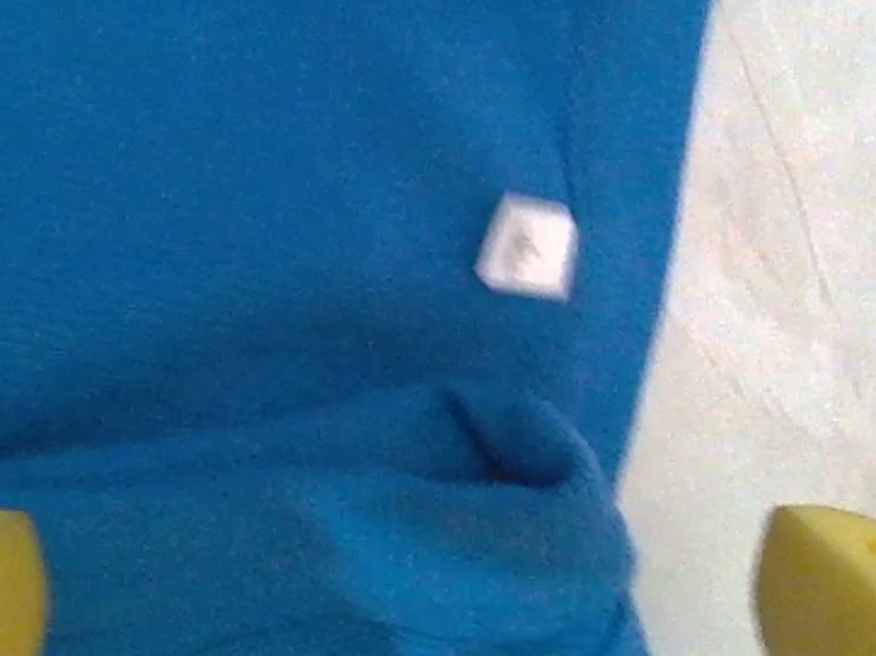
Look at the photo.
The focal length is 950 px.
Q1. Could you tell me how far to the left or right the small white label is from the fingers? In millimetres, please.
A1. Right by 20 millimetres.

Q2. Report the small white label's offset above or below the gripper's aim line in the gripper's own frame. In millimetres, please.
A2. Up by 4 millimetres.

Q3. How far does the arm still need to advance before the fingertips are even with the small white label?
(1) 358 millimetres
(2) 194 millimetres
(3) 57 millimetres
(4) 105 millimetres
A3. 3

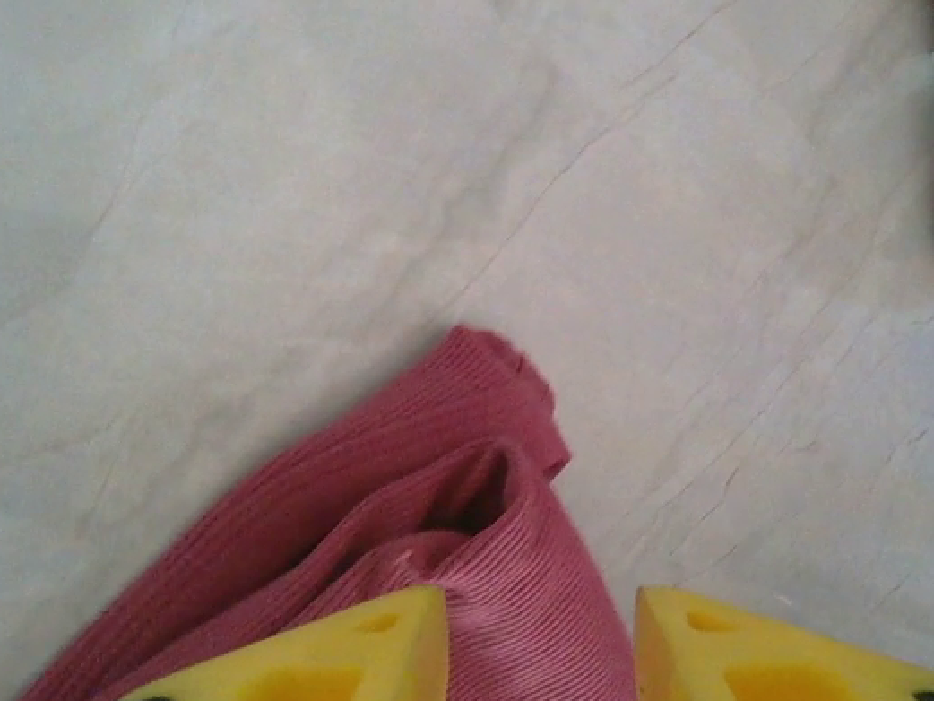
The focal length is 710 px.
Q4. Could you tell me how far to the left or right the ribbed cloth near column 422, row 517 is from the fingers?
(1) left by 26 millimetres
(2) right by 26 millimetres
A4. 1

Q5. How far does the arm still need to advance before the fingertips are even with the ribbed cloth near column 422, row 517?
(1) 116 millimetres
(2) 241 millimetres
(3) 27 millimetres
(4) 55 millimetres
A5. 4

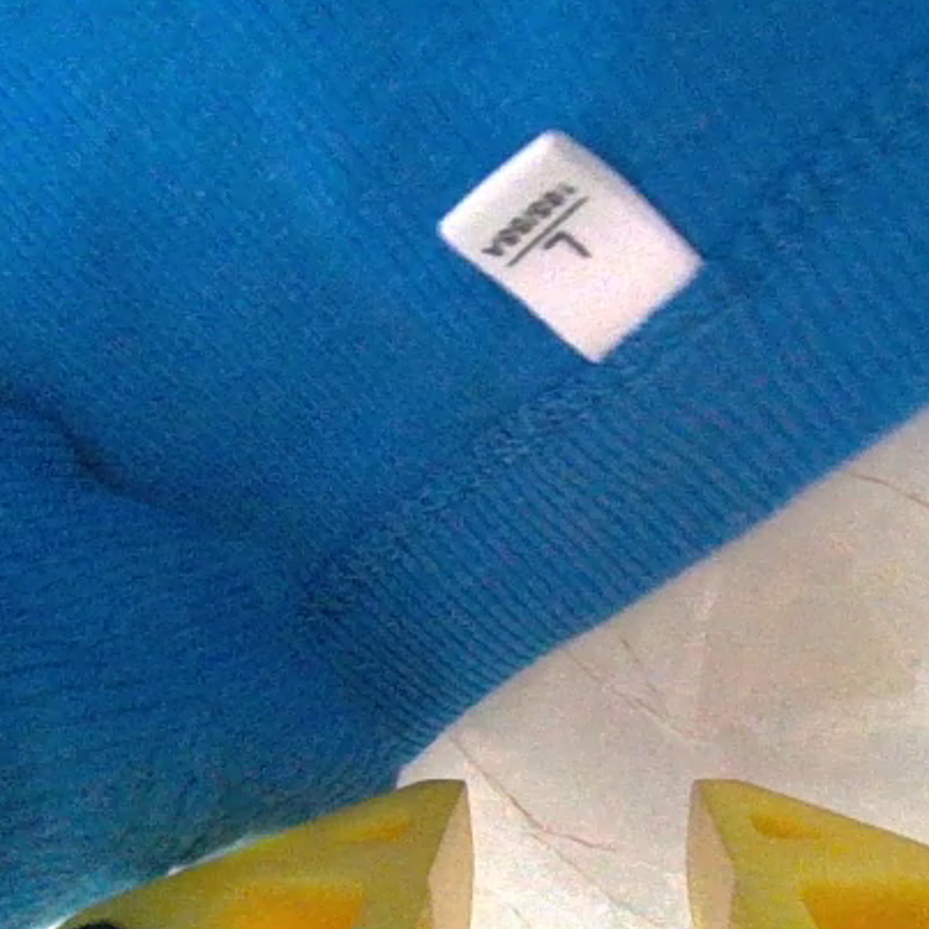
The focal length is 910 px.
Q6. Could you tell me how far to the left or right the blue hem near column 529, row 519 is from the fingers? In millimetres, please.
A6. Left by 5 millimetres.

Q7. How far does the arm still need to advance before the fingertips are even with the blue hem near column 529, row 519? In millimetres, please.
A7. 7 millimetres.

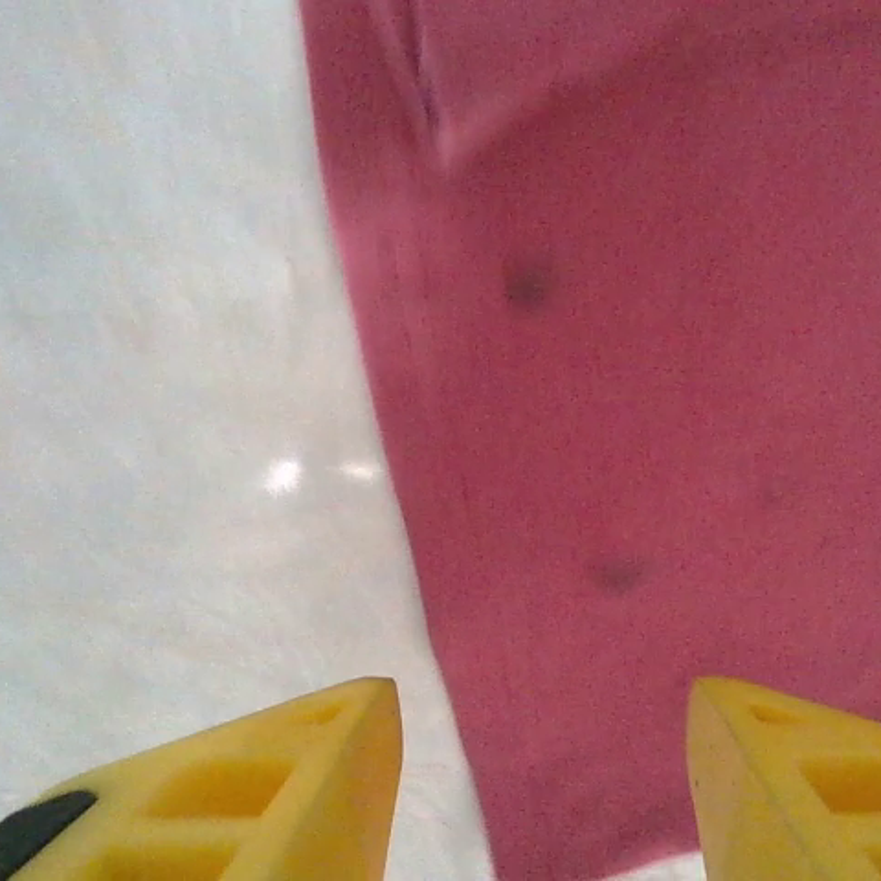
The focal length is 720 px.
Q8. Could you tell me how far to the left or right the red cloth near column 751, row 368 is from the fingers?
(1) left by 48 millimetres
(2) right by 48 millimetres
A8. 2

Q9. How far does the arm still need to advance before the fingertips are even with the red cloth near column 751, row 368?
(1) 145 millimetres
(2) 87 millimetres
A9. 2

